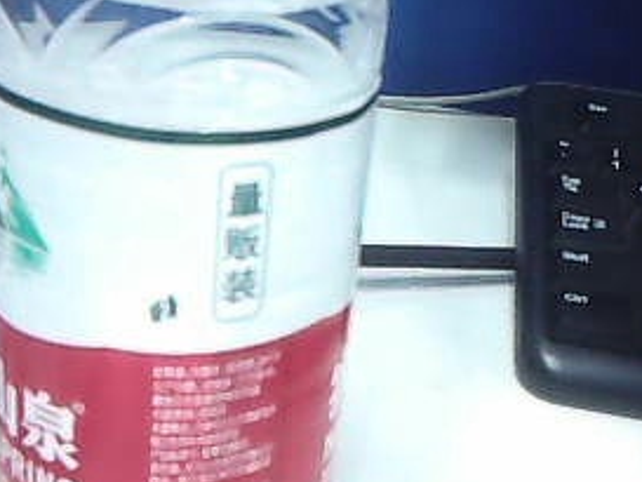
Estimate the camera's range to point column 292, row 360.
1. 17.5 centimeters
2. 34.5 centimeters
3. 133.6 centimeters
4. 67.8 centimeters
1.
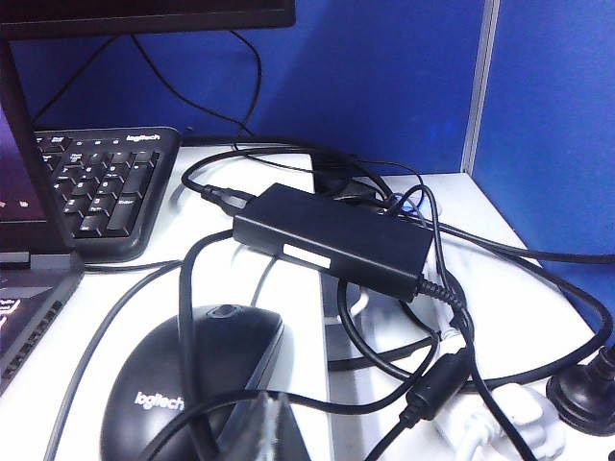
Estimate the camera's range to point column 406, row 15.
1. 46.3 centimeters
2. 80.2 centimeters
1.
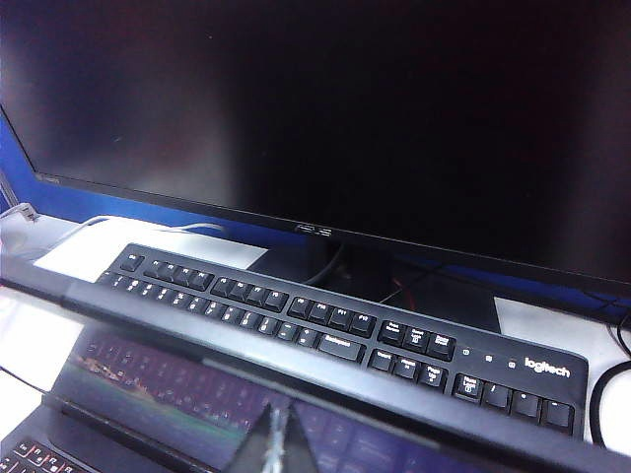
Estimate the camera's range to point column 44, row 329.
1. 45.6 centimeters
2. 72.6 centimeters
1.
